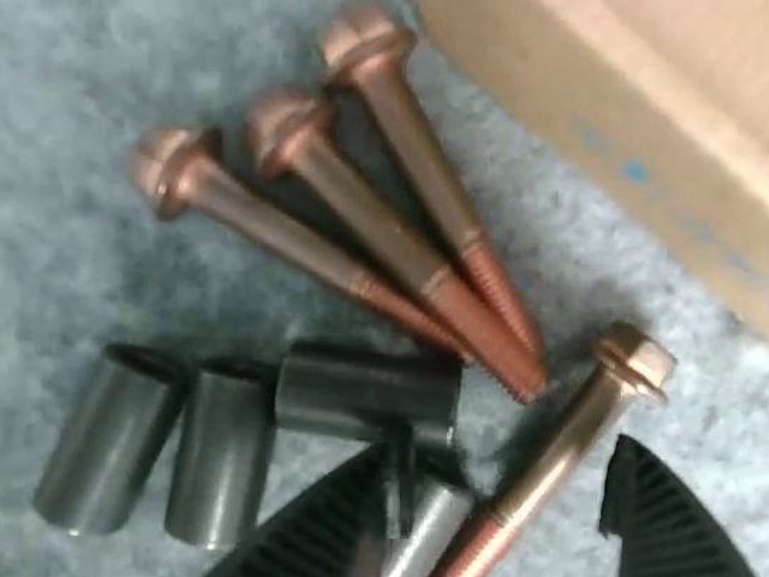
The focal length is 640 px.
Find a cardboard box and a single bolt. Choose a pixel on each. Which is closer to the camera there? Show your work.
Cardboard box: at (673, 166), depth ~ 9.1 cm
Single bolt: at (560, 464), depth ~ 12.8 cm
Comparison: 9.1 < 12.8
Closer: cardboard box
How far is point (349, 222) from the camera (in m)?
0.12
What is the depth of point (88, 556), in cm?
13.6
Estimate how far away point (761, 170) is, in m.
0.08
